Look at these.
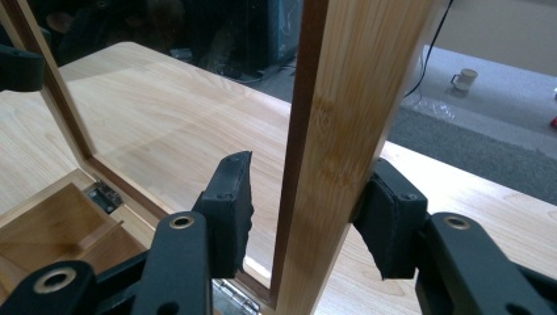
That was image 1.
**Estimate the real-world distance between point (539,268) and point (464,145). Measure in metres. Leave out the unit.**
1.27

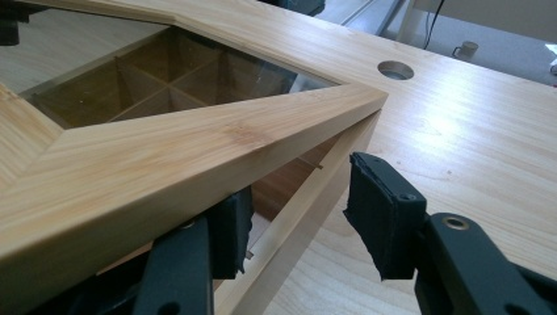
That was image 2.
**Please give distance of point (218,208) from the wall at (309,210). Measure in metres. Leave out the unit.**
0.09

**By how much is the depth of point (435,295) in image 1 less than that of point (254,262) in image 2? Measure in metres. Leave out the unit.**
0.07

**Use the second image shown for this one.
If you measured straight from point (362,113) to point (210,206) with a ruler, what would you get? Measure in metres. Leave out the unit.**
0.14

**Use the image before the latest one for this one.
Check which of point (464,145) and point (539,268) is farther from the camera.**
point (464,145)

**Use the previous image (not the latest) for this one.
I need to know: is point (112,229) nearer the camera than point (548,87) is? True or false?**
true

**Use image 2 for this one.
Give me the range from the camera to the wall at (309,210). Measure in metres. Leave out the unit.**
0.16

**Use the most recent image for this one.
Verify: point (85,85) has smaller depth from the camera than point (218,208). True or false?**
false

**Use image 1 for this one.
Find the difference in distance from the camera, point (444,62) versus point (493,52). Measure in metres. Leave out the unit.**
0.68

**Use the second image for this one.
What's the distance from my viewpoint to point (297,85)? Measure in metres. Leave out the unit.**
0.24

